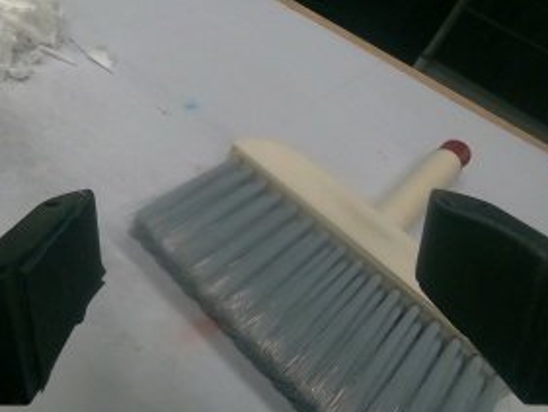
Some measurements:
Can you tell how far point (153, 278) is from the camera? [cm]
16.6 cm
camera to point (121, 86) distance pls
[cm]
25.0 cm
Is point (139, 145) in front of point (88, 330), as seen from the camera? Reply YES or NO.
NO
What's the z-distance of point (285, 168) from the camera? [cm]
21.4 cm
is point (369, 110) closer than 50 cm to the camera
Reply YES or NO.
YES
Depth reading at point (480, 22)? [cm]
149.8 cm
Distance between point (285, 168) and point (153, 278) please
[cm]
8.6 cm
